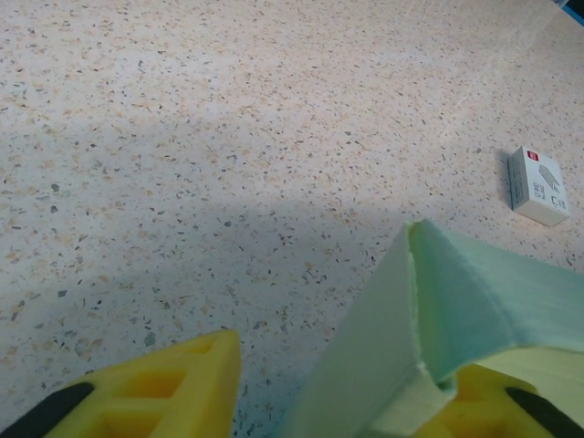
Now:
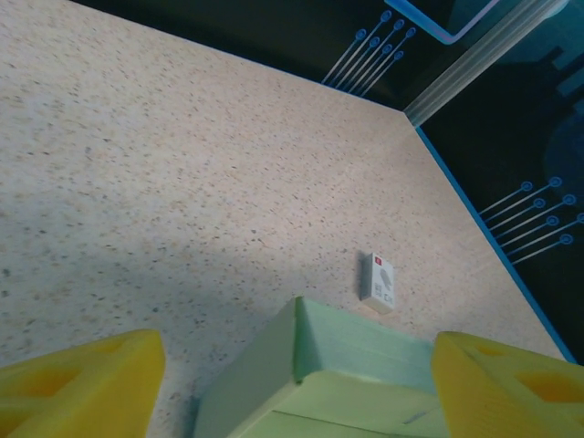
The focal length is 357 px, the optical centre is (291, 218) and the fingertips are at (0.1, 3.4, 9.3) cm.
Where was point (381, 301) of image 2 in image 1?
[547, 205]
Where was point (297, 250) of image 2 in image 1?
[411, 152]
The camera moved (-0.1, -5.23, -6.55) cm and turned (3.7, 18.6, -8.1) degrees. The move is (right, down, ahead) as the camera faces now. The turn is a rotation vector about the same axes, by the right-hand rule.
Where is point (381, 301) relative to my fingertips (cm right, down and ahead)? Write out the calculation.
Match in image 1: (547, 205)
Lens distortion: small
With the camera's turn undone = (547, 205) rotated by (-3.7, -18.6, 8.1) degrees = (399, 252)
Shift in y = 252 − 301 = -49 px
Pixels from centre = 252 − 218 = 34 px
Depth = (focal length × move down − pixels from centre × move ahead) / shift = (357 × (-5.23) − 34 × (-6.55)) / (-49) = (-1867.11 − (-222.7)) / (-49) = -1644.41 / (-49) = 33.6 cm
Right of the camera = (x − centre x) × depth / focal length = (381 − 291) × 33.6 / 357 = 8.5 cm
Down from the camera = (y − centre y) × depth / focal length = (301 − 218) × 33.6 / 357 = 7.8 cm
From the fingertips = (right, down, depth) − fingertips = (8.5, 7.8, 33.6) − (0.1, 3.4, 9.3) = (8.4, 4.4, 24.3) cm
Would the fingertips close on that exact spot? no
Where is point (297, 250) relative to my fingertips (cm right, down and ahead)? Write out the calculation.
Match in image 1: (411, 152)
Lens distortion: small
With the camera's turn undone = (411, 152) rotated by (-3.7, -18.6, 8.1) degrees = (297, 187)
Shift in y = 187 − 250 = -63 px
Pixels from centre = 187 − 218 = -31 px
Depth = (focal length × move down − pixels from centre × move ahead) / shift = (357 × (-5.23) − (-31) × (-6.55)) / (-63) = (-1867.11 − 203.05) / (-63) = -2070.16 / (-63) = 32.9 cm
Right of the camera = (x − centre x) × depth / focal length = (297 − 291) × 32.9 / 357 = 0.6 cm
Down from the camera = (y − centre y) × depth / focal length = (250 − 218) × 32.9 / 357 = 2.9 cm
From the fingertips = (right, down, depth) − fingertips = (0.6, 2.9, 32.9) − (0.1, 3.4, 9.3) = (0.5, -0.5, 23.6) cm
Would the fingertips close on that exact spot? no
